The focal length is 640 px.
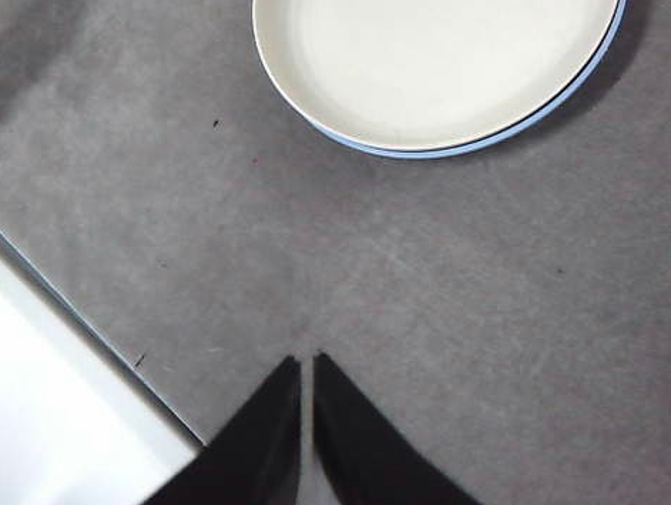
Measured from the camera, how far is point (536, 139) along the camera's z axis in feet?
1.135

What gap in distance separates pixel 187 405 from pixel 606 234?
24.2 cm

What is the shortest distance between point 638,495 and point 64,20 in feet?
1.591

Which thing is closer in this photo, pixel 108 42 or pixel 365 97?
pixel 365 97

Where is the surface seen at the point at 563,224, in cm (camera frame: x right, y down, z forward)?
(11.4, -1.4, 33.0)

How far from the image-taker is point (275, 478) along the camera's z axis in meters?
0.088

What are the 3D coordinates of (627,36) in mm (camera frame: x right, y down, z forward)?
(155, -115, 346)

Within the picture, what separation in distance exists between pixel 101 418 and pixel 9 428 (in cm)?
6.9

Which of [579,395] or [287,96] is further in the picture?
[287,96]

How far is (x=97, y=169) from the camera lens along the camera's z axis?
435 millimetres

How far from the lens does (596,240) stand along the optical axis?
323 mm

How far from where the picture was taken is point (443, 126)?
1.161 ft

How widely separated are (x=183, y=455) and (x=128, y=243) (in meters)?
0.138

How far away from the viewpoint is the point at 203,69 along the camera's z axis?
0.431 m

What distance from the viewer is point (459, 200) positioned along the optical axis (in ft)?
1.150

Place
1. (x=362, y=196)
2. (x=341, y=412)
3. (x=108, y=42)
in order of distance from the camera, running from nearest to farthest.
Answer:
(x=341, y=412) → (x=362, y=196) → (x=108, y=42)

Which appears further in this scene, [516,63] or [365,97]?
[365,97]

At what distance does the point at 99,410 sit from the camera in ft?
1.257

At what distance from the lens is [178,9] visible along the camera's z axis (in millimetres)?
451

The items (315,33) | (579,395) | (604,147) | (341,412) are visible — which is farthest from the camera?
(315,33)

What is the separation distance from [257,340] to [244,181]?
0.328ft

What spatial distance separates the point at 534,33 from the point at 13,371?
0.376 metres

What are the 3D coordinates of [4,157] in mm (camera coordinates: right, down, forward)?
(-246, -70, 465)
